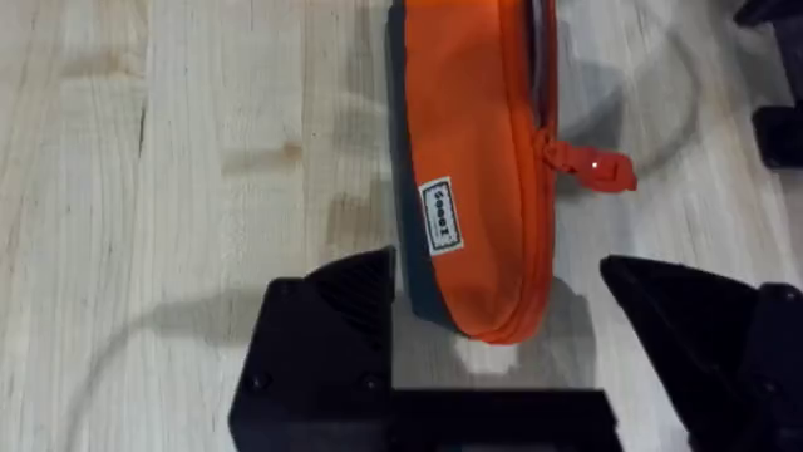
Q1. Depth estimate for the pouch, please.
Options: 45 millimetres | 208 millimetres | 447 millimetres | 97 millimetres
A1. 208 millimetres

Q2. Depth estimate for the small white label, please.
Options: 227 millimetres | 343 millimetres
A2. 227 millimetres

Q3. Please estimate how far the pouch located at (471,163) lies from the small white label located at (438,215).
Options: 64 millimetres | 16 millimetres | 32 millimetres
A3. 32 millimetres

